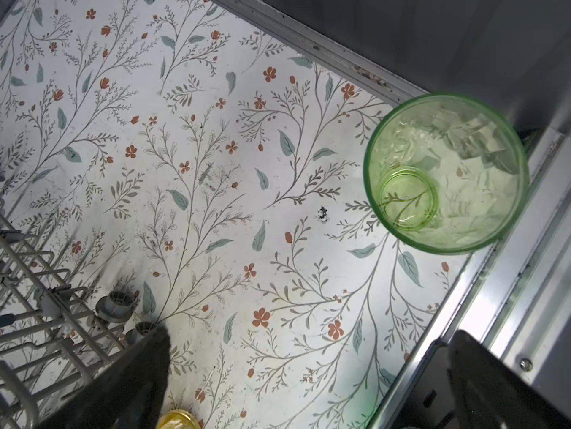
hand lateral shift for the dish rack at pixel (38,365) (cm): left 32.0
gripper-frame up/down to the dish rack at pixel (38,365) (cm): down 23.7
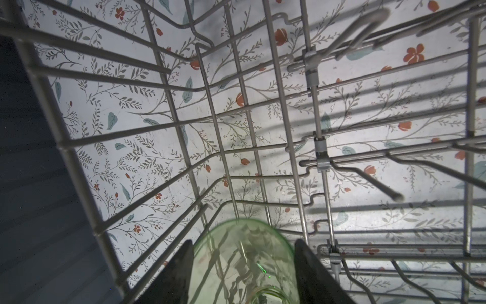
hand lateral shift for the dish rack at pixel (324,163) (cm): right 7.6
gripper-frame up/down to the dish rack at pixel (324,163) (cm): up 0.8
